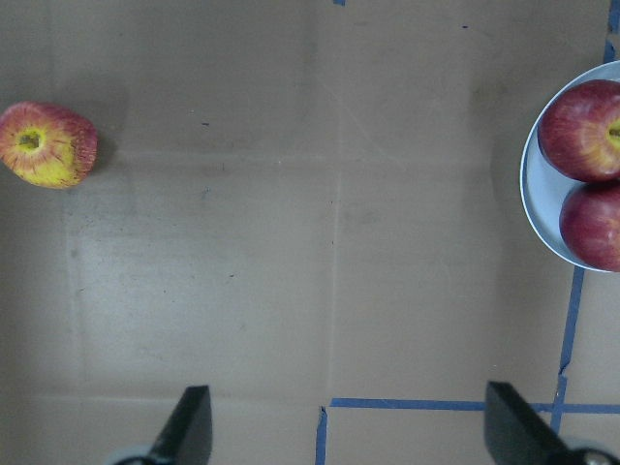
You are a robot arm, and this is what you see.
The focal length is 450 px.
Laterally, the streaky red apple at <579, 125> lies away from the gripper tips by 18 centimeters to the right.
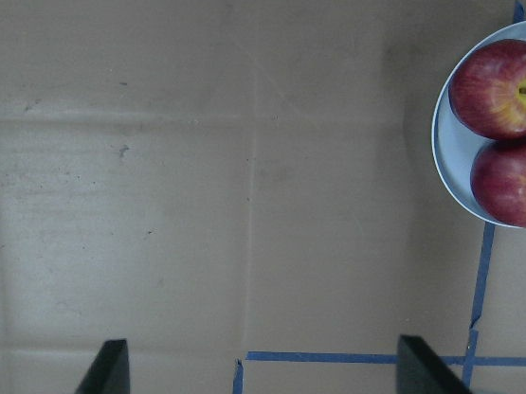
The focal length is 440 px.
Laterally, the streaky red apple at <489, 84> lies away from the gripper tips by 18 centimeters to the right.
